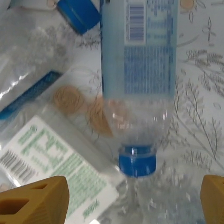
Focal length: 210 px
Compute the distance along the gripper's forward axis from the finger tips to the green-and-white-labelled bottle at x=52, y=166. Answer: 2.3 in
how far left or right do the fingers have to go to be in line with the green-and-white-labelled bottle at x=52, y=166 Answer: left by 2.6 in
